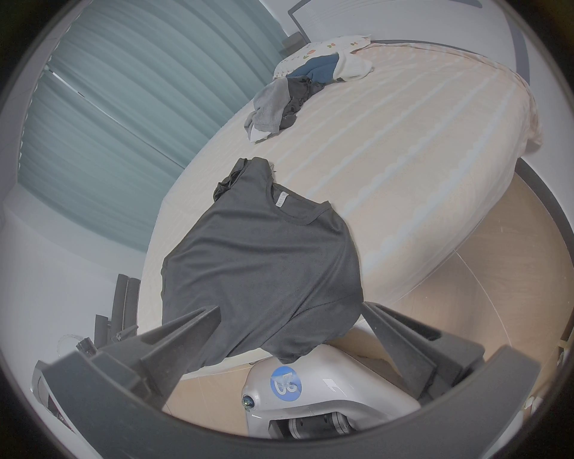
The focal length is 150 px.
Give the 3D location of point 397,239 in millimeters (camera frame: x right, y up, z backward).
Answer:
(137, -12, -165)

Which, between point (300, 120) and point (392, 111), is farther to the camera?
point (300, 120)

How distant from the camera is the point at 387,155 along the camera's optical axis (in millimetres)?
208

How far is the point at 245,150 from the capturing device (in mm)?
508

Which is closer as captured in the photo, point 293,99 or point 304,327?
point 304,327

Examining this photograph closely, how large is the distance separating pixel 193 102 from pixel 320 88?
1.33 meters

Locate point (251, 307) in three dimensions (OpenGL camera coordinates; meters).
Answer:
(-0.056, -0.127, -0.235)

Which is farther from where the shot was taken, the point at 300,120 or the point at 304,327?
the point at 300,120

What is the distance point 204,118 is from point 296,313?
1.75 m

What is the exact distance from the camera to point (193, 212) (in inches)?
21.47

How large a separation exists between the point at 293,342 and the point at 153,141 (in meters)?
1.92

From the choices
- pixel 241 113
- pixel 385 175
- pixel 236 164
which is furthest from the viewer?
pixel 241 113

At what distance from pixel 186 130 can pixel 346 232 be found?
5.748ft

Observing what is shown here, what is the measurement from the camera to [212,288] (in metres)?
0.30

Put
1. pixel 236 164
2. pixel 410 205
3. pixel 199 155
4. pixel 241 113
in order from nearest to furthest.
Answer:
pixel 410 205
pixel 236 164
pixel 241 113
pixel 199 155

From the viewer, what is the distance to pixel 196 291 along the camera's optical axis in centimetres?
33.4

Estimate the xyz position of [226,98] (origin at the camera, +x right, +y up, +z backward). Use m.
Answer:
(-0.565, 1.244, -1.134)

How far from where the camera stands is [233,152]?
568 mm

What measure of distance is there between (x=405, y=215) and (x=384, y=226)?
0.107ft

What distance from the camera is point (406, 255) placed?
0.16 m

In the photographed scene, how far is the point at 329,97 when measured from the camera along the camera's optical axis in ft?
1.24

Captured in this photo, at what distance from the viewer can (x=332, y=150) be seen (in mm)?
280

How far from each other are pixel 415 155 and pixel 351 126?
6.13 inches
